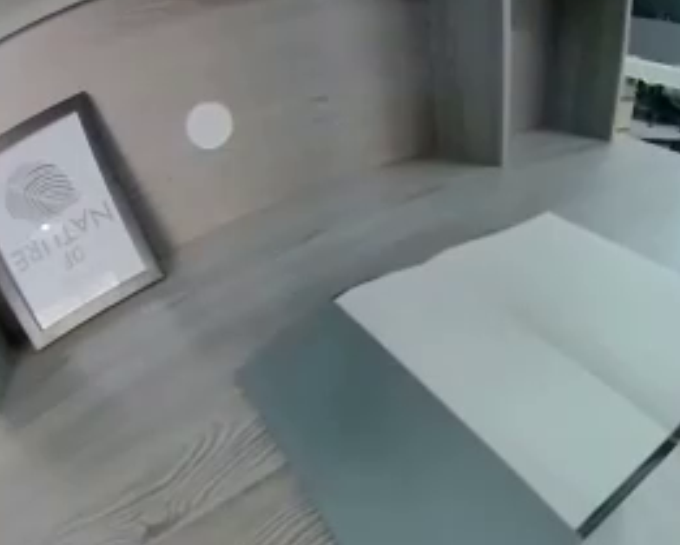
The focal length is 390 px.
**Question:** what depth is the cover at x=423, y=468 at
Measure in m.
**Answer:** 0.165 m

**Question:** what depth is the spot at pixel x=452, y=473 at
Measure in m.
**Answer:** 0.158 m

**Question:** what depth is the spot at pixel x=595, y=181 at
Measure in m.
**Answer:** 0.440 m

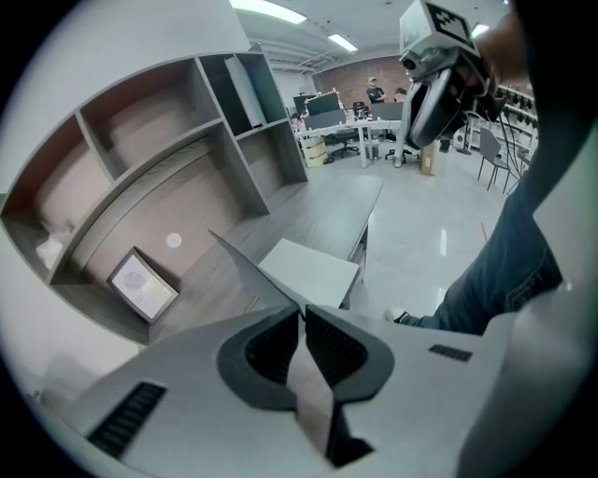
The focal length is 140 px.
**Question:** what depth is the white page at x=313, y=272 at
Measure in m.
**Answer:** 0.278 m

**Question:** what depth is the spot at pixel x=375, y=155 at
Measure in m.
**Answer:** 2.357 m

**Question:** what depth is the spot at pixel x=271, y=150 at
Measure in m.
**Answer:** 0.572 m

